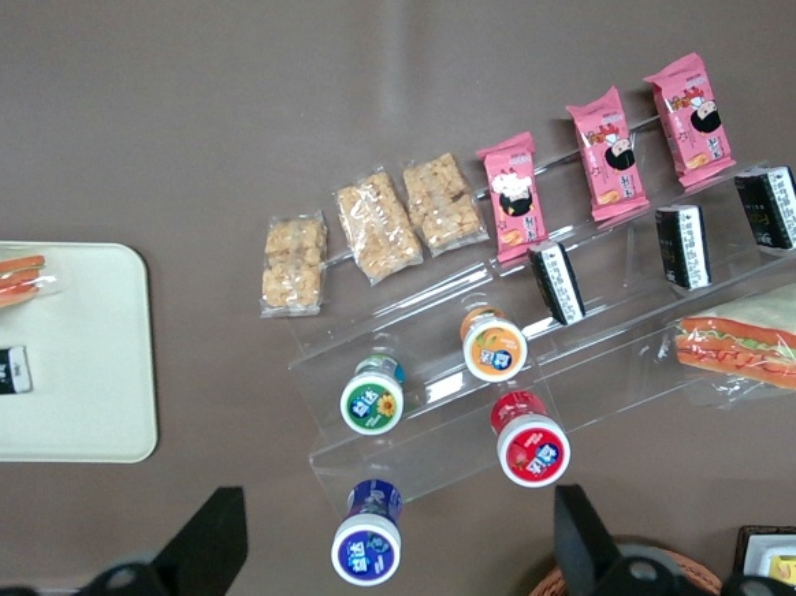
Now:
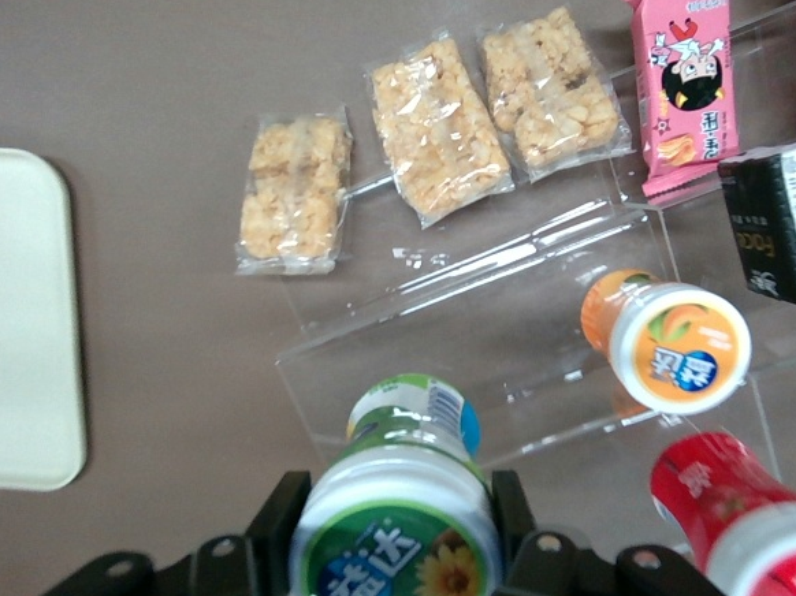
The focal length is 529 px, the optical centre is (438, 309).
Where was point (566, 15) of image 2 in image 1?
[450, 157]
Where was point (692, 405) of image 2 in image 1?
[501, 377]
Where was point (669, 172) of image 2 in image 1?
[510, 249]
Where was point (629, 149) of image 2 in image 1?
[487, 237]
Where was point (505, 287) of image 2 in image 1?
[420, 318]
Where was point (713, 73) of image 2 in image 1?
[527, 196]
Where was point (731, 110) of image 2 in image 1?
[539, 215]
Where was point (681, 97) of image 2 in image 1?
[511, 209]
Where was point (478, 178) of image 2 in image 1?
[401, 256]
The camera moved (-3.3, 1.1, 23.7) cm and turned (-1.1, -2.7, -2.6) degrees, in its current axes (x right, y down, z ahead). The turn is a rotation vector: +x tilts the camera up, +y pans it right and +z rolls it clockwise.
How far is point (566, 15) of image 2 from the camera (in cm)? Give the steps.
Same point in image 1: (450, 157)
Lens distortion: small
With the camera's turn undone = (450, 157) rotated by (1.1, 2.7, 2.6) degrees = (482, 147)
Parallax in y = 147 - 15 = 132 px
Pixels from centre = 147 - 309 = -162 px
Depth = (focal length * move down - pixels from centre * move ahead) / parallax = (529 * 1.1 - (-162) * 23.7) / 132 = (581.9 - (-3839.4)) / 132 = 4421.3 / 132 = 33.5 cm
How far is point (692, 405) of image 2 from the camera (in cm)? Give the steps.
Same point in image 1: (501, 377)
Lens distortion: small
With the camera's turn undone = (501, 377) rotated by (1.1, 2.7, 2.6) degrees = (523, 370)
Parallax in x = 523 - 692 = -169 px
Pixels from centre = 523 - 438 = 85 px
Depth = (focal length * move right - pixels from centre * move ahead) / parallax = (529 * (-3.3) - 85 * 23.7) / (-169) = (-1745.7 - 2014.5) / (-169) = -3760.2 / (-169) = 22.2 cm
